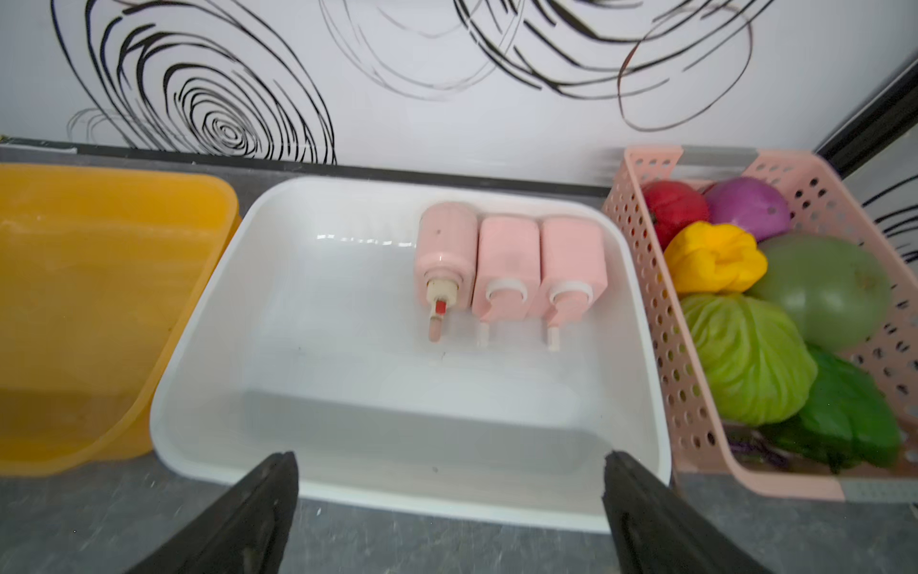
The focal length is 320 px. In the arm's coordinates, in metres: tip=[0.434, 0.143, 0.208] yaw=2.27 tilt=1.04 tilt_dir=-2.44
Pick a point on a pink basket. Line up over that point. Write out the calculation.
Pink basket: at (646, 278)
Spot straight below the gripper: (452, 490)
Gap right in the image ≈ 0.175 m
Gap up in the image ≈ 0.156 m
Image right, in the arm's axes = (cos(yaw), sin(yaw)) = (cos(2.27), sin(2.27)) = (-0.644, 0.765)
Image up, in the arm's axes = (-sin(yaw), cos(yaw)) = (-0.765, -0.644)
Move = gap right × image right + gap up × image up = 0.175 × (-0.644, 0.765) + 0.156 × (-0.765, -0.644) = (-0.232, 0.033) m
Target = tip + move = (0.434, 0.143) + (-0.232, 0.033) = (0.202, 0.176) m
Length of the move = √((-0.232)² + 0.033²) = 0.234 m
Already lined up (within 0.02 m)? 0.234 ≥ 0.02, so no
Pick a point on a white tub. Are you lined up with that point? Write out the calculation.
White tub: at (238, 347)
Spot straight below the gripper: (452, 490)
Gap right in the image ≈ -0.190 m
Gap up in the image ≈ 0.100 m
Image right, in the arm's axes = (cos(yaw), sin(yaw)) = (cos(2.27), sin(2.27)) = (-0.644, 0.765)
Image up, in the arm's axes = (-sin(yaw), cos(yaw)) = (-0.765, -0.644)
Move = gap right × image right + gap up × image up = -0.190 × (-0.644, 0.765) + 0.100 × (-0.765, -0.644) = (0.046, -0.210) m
Target = tip + move = (0.434, 0.143) + (0.046, -0.210) = (0.480, -0.067) m
Length of the move = √(0.046² + (-0.210)²) = 0.215 m
Lined up (within 0.02 m)? 0.215 ≥ 0.02, so no
